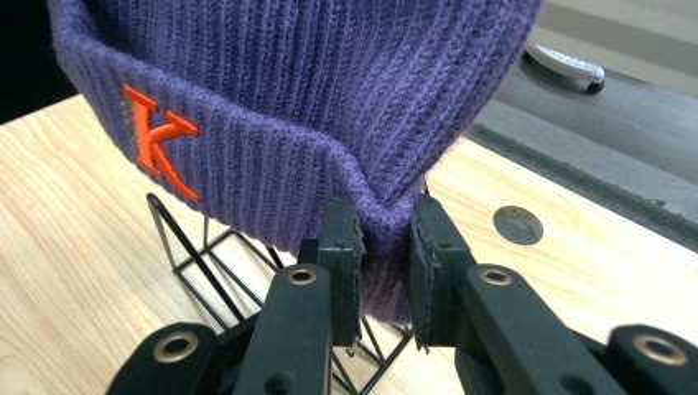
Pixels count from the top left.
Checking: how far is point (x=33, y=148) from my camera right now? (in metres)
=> approx. 0.417 metres
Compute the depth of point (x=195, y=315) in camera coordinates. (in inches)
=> approx. 11.5 inches
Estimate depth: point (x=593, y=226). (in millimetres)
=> approx. 359 millimetres
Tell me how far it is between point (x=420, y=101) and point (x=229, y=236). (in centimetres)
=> approx. 29.9 centimetres
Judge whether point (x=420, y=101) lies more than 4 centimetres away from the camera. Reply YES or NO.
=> YES
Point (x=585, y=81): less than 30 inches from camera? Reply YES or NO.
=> NO
